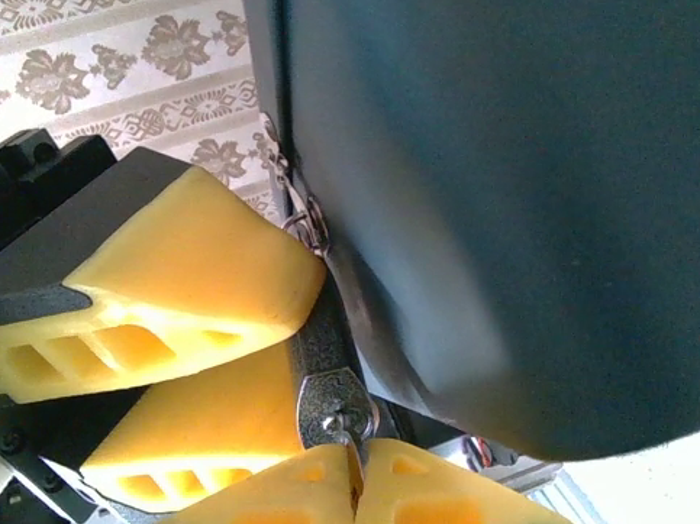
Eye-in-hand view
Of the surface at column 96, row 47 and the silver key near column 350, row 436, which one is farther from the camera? Farther: the surface at column 96, row 47
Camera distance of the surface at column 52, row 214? 11.0 centimetres from the camera.
